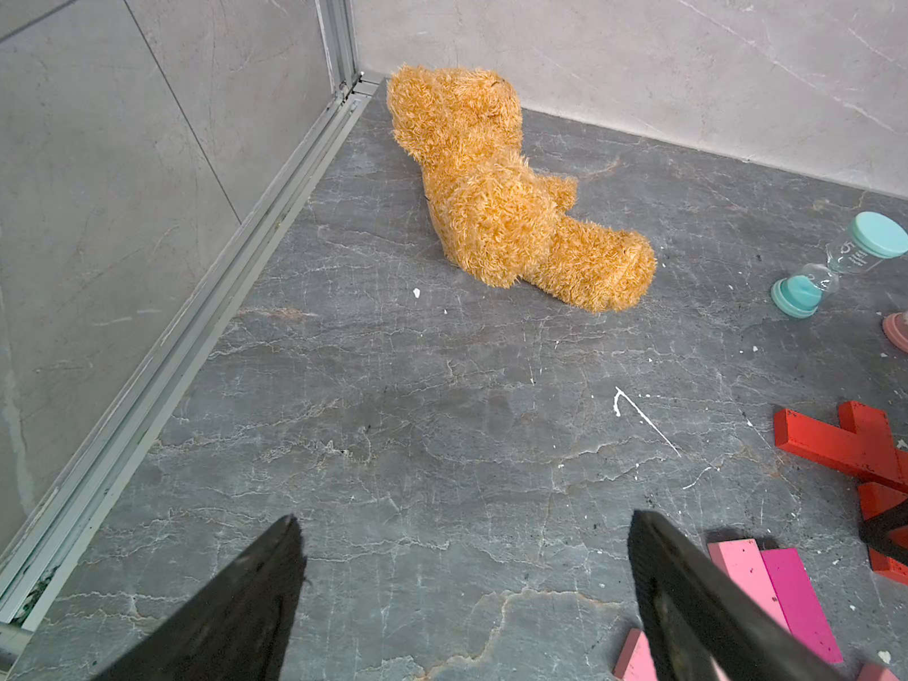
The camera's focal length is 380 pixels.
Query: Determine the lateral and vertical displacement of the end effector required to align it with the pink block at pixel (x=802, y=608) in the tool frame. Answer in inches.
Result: 8.6 inches to the right, 7.0 inches down
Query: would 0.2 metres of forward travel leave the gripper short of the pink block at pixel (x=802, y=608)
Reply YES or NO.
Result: NO
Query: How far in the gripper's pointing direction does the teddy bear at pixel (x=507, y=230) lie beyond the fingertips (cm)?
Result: 15.6 centimetres
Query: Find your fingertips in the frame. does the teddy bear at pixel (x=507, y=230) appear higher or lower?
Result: higher
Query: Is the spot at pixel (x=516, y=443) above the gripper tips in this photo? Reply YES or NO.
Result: YES
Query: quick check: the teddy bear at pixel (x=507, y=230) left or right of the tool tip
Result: right
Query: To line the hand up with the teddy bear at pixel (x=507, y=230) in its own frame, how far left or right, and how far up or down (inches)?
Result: 0.9 inches to the right, 1.4 inches up
